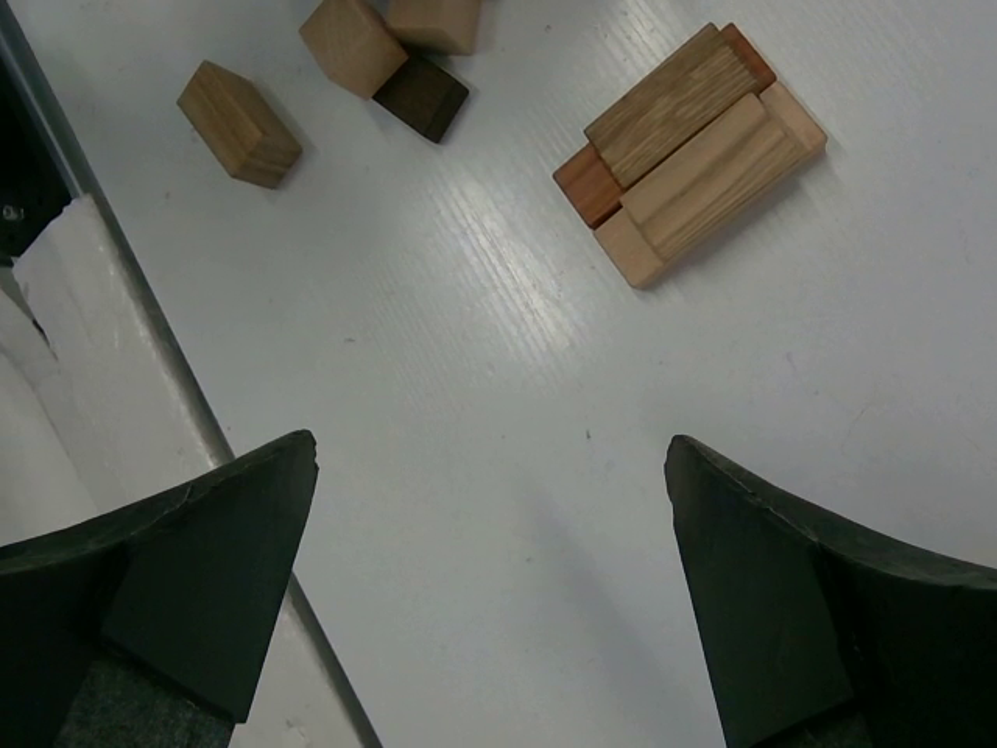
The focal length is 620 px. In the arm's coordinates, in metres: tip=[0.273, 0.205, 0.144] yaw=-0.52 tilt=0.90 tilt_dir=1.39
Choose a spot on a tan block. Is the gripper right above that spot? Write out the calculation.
Tan block: pixel (348, 38)
Spot straight below the gripper: (618, 400)
Error right in the picture ≈ -0.108 m
Error up in the picture ≈ 0.157 m
Picture right, in the arm's axes = (cos(yaw), sin(yaw)) = (cos(-0.52), sin(-0.52)) = (0.868, -0.497)
Picture up, in the arm's axes = (-sin(yaw), cos(yaw)) = (0.497, 0.868)
Move = error right × picture right + error up × picture up = -0.108 × (0.868, -0.497) + 0.157 × (0.497, 0.868) = (-0.016, 0.190) m
Goal = tip + move = (0.273, 0.205) + (-0.016, 0.190) = (0.257, 0.395) m
Distance to move = √((-0.016)² + 0.190²) = 0.191 m
Lined up (within 0.02 m)? 0.191 ≥ 0.02, so no
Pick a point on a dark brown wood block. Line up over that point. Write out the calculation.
Dark brown wood block: pixel (421, 94)
Spot straight below the gripper: (618, 400)
Error right in the picture ≈ -0.090 m
Error up in the picture ≈ 0.141 m
Picture right, in the arm's axes = (cos(yaw), sin(yaw)) = (cos(-0.52), sin(-0.52)) = (0.868, -0.497)
Picture up, in the arm's axes = (-sin(yaw), cos(yaw)) = (0.497, 0.868)
Move = error right × picture right + error up × picture up = -0.090 × (0.868, -0.497) + 0.141 × (0.497, 0.868) = (-0.008, 0.167) m
Goal = tip + move = (0.273, 0.205) + (-0.008, 0.167) = (0.265, 0.372) m
Distance to move = √((-0.008)² + 0.167²) = 0.167 m
Lined up before moving (within 0.02 m)? 0.167 ≥ 0.02, so no
